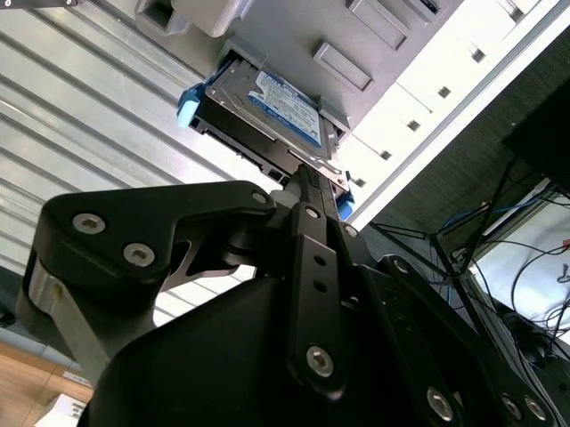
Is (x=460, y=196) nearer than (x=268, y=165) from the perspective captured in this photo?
No

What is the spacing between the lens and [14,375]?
28.70 inches

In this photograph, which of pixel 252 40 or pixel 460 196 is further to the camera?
pixel 460 196

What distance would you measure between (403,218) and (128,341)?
54.01 inches

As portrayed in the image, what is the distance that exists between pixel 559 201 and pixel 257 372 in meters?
1.377

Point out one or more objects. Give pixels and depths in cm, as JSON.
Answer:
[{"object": "disk", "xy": [275, 101], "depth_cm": 24.8}]

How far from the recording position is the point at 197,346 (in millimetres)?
63

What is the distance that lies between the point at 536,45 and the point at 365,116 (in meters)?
0.154

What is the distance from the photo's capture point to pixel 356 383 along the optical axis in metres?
0.070

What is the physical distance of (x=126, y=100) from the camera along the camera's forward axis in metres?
0.346

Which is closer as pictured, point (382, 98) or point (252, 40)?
point (252, 40)

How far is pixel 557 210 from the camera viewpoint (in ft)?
3.806

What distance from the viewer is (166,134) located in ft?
1.191

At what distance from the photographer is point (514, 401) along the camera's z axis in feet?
0.261

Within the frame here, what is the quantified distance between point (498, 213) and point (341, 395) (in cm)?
126.2

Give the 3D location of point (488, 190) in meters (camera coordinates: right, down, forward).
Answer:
(0.745, -0.075, 1.274)

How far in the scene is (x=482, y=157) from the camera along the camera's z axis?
1.207 meters

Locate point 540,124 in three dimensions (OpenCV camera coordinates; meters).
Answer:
(0.812, -0.274, 1.105)
